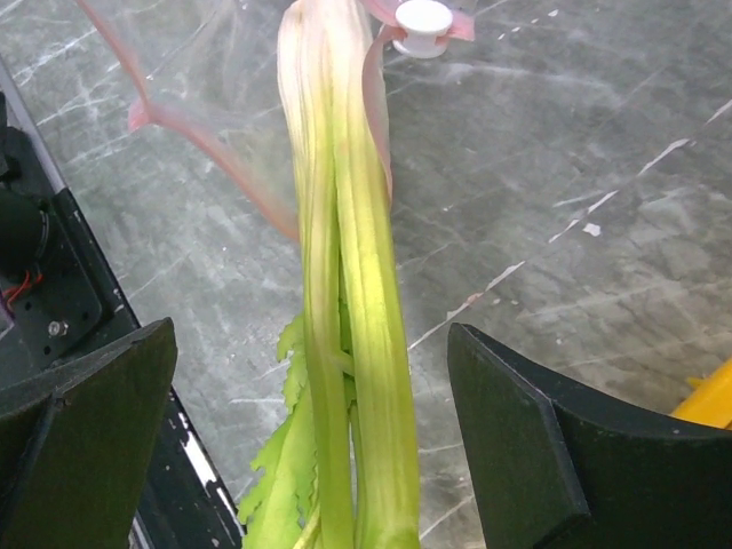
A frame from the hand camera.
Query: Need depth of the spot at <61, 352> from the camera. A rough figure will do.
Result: 33 centimetres.
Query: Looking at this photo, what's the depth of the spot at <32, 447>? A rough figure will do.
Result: 7 centimetres.
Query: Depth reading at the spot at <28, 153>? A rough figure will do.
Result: 38 centimetres.
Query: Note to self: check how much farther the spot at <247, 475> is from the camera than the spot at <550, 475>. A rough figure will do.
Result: 21 centimetres.
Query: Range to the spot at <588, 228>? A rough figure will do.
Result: 26 centimetres.
